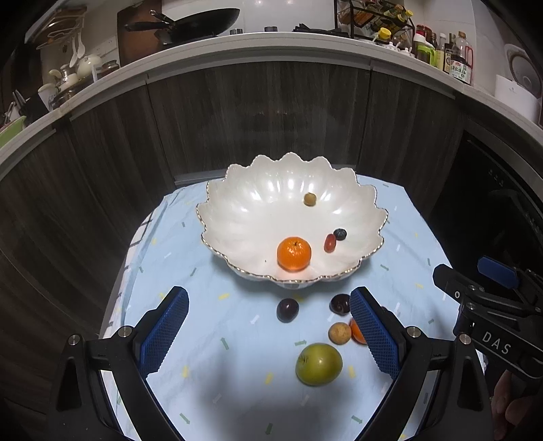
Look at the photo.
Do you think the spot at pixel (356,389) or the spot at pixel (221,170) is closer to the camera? spot at pixel (356,389)
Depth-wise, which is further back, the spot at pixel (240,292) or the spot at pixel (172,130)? spot at pixel (172,130)
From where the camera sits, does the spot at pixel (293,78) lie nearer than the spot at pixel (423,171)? yes
